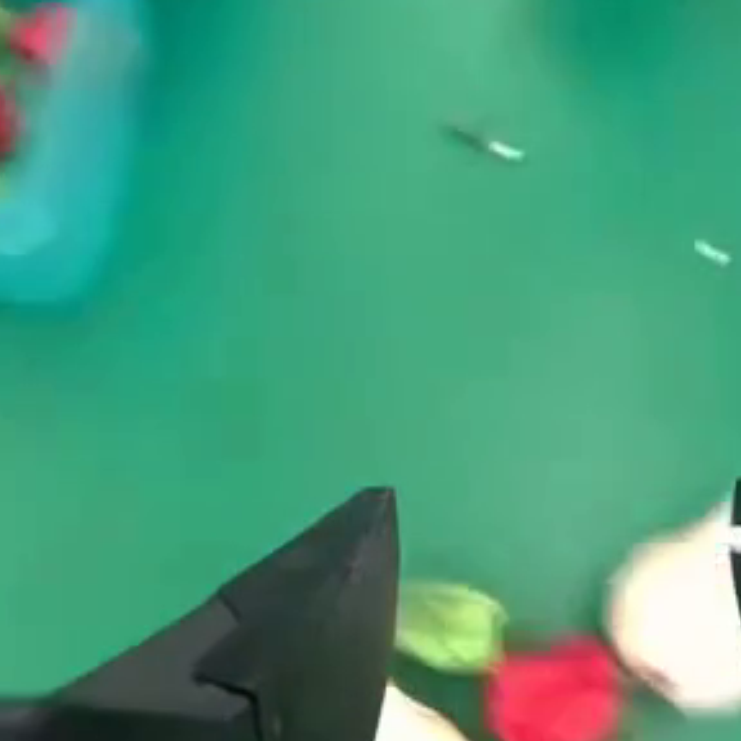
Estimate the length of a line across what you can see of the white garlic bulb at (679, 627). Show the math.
Physical span ~ 4.7 cm
Edge pixels: (673, 532), (686, 712)
Apparent span = sqrt((686 - 673)**2 + (712 - 532)**2) = 180 px
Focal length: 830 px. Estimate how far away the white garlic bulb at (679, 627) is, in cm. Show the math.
Distance = focal length * physical span / apparent span = 830 * 4.7 / 180 = 21.7 cm
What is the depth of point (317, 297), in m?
0.267
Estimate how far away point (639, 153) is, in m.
0.294
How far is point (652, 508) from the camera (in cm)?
25.1
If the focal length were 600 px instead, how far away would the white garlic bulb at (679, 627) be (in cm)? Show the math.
Distance = focal length * physical span / apparent span = 600 * 4.7 / 180 = 15.7 cm
